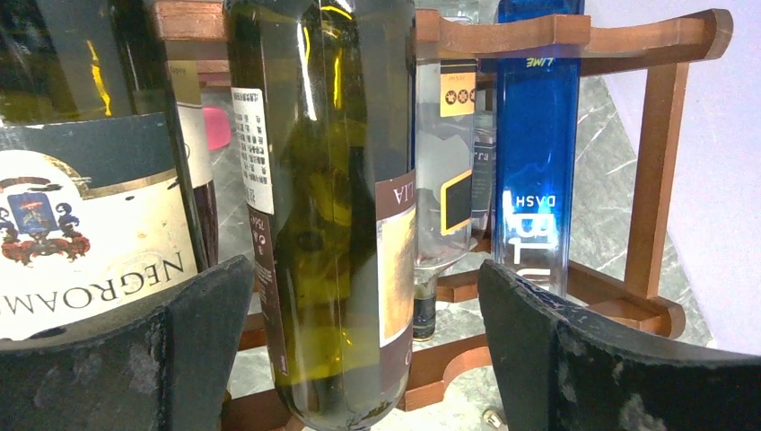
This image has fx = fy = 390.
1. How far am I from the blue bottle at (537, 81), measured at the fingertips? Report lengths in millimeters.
About 224 mm
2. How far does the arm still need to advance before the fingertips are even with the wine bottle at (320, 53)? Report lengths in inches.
About 1.6 in
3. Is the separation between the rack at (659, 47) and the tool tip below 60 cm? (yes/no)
Yes
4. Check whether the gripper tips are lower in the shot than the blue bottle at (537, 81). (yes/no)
Yes
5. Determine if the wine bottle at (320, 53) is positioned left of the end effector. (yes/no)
Yes
